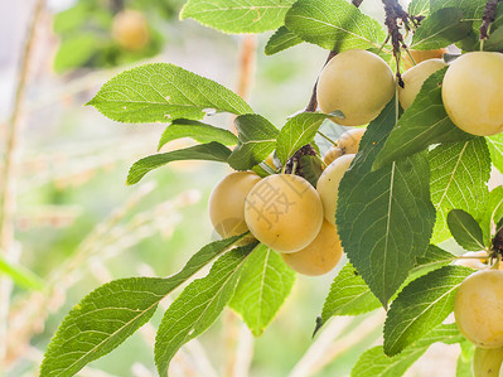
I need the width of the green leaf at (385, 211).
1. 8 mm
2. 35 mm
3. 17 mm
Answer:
2
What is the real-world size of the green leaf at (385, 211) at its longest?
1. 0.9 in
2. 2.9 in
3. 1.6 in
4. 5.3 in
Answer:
2
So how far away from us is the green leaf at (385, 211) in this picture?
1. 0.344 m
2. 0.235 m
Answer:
1
